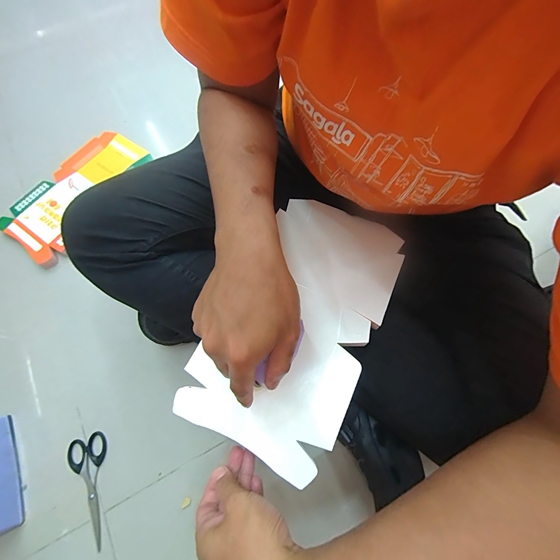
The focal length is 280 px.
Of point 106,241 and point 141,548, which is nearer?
point 106,241

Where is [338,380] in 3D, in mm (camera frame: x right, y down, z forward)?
(64, 110, 307)

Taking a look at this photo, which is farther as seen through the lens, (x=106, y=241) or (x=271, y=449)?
(x=106, y=241)

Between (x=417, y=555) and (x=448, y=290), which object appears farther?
(x=448, y=290)

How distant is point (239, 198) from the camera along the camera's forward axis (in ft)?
0.77

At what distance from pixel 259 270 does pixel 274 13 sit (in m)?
0.21

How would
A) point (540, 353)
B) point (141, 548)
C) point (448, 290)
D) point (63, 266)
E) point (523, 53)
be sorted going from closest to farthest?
point (523, 53), point (540, 353), point (448, 290), point (141, 548), point (63, 266)

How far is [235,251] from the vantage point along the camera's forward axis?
219mm

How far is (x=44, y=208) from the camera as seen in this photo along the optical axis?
22.90 inches

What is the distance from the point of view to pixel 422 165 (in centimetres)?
24.0

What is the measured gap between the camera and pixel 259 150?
0.28 m

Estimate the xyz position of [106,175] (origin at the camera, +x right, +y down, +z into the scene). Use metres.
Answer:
(-0.407, -0.245, 0.655)

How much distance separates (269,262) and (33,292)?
0.59 m

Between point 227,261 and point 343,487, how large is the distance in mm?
399

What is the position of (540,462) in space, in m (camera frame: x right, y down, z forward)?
(0.166, 0.116, 0.178)

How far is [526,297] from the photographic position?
0.31 metres

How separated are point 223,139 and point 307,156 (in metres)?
0.14

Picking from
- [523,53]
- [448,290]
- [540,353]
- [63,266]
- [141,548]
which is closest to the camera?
[523,53]

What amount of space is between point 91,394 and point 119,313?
14.3 centimetres

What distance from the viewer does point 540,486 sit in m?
0.17

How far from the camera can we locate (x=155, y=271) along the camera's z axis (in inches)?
13.00

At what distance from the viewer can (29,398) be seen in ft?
1.62

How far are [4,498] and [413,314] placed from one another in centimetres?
64.7
